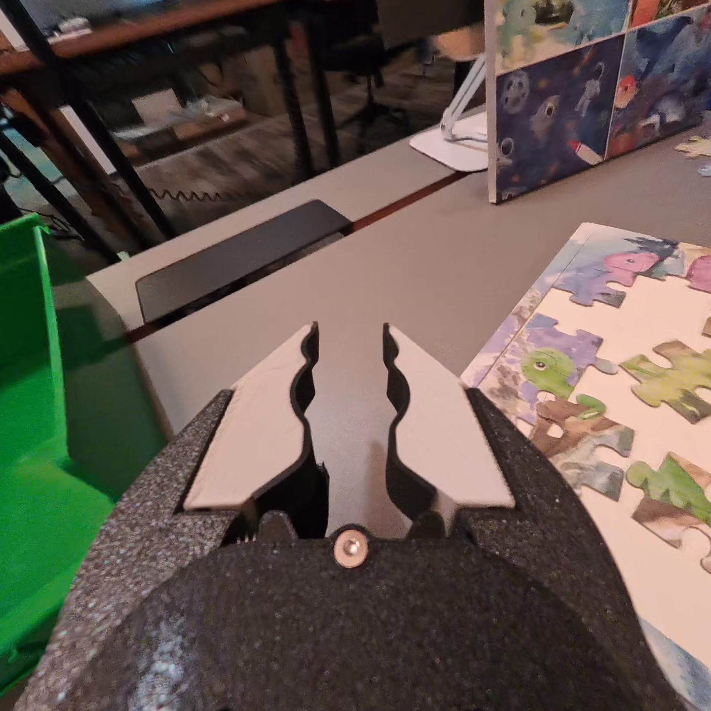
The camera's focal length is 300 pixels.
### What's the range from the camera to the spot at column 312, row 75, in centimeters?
The camera is 158.1 centimeters from the spot at column 312, row 75.

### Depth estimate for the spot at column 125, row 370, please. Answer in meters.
Close to 0.226 meters.

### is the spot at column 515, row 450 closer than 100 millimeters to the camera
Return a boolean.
true

